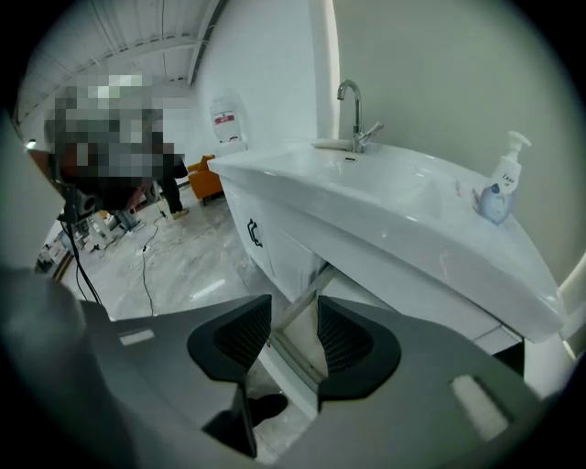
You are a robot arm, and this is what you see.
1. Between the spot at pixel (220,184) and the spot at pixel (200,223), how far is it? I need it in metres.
About 0.795 metres
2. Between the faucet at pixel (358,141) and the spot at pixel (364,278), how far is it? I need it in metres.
About 0.501 metres
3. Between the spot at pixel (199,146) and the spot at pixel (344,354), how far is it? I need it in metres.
About 4.656 metres
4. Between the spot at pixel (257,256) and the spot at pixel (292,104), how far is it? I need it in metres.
About 0.882 metres
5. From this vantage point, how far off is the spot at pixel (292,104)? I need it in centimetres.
About 63.5 centimetres
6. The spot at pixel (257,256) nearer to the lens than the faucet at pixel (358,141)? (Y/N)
N
